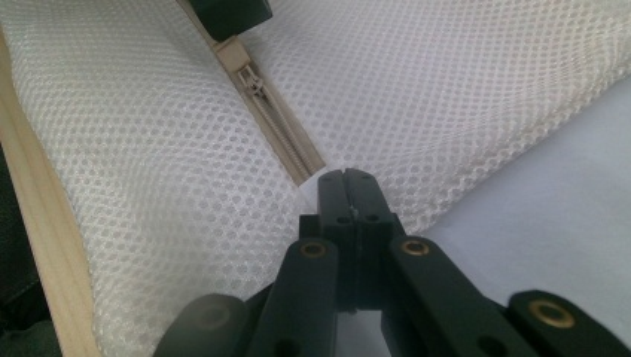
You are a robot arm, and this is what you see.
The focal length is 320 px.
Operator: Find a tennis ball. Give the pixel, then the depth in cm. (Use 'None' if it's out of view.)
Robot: None
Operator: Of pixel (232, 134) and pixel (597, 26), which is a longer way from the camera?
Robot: pixel (597, 26)
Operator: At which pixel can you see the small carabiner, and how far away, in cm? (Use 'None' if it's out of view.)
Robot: None
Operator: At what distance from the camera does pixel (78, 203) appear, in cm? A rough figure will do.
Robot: 9 cm
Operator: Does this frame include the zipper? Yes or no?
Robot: yes
